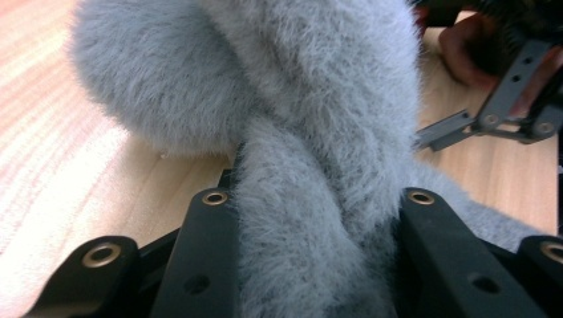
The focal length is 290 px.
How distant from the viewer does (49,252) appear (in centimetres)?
10.4

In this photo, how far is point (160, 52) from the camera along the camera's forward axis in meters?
0.083

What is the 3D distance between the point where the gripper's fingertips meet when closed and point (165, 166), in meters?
0.065

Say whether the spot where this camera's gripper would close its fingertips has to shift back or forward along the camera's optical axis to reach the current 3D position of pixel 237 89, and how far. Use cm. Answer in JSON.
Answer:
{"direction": "back", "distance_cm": 2.4}

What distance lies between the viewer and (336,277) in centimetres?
6.4

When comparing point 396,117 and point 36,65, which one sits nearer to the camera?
point 396,117

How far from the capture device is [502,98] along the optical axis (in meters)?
0.142

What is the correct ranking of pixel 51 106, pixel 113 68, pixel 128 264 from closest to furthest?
pixel 128 264 < pixel 113 68 < pixel 51 106

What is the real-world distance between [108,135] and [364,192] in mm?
113

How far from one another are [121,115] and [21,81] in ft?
0.251

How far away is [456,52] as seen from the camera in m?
0.213

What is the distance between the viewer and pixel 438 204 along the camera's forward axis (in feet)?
0.249

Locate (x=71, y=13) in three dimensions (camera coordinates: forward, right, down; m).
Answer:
(0.143, -0.105, -0.073)

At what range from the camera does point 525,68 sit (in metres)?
0.139

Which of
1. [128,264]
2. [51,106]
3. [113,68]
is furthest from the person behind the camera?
[51,106]

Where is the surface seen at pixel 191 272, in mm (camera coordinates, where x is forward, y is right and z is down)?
(53, -17, 21)

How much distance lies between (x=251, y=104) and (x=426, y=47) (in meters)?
0.212

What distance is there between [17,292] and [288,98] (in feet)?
0.366

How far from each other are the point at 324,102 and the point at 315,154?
1.3cm

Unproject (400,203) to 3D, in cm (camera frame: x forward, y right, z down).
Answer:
(7.6, 3.1, 1.2)

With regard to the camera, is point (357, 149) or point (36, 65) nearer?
point (357, 149)

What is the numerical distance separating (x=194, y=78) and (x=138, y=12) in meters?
0.024

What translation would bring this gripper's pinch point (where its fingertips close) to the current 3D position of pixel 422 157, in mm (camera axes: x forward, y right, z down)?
(75, 82, -3)

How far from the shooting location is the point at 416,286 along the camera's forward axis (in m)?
0.065

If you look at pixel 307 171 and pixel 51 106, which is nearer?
pixel 307 171

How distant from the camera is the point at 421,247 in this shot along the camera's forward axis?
6.0 centimetres

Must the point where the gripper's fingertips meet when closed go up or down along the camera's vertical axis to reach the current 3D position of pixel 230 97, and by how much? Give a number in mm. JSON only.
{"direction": "up", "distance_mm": 21}
